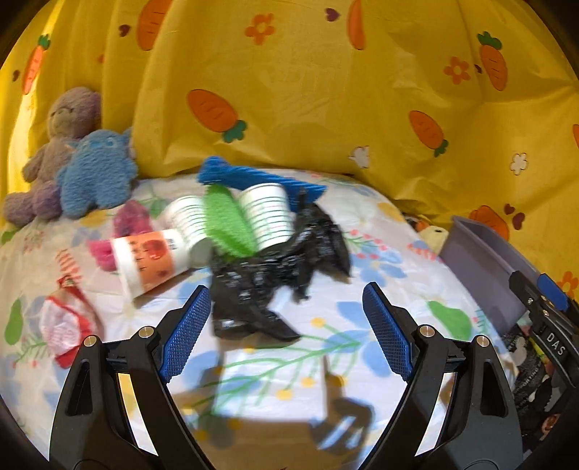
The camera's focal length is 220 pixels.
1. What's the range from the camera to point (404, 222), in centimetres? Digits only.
40.8
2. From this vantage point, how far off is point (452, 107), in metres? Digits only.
0.414
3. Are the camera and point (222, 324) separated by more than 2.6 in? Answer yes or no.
Yes
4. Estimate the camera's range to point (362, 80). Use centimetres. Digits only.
34.4
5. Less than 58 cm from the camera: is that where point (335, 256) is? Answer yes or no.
Yes
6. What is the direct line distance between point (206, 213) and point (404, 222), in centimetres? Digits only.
37.1
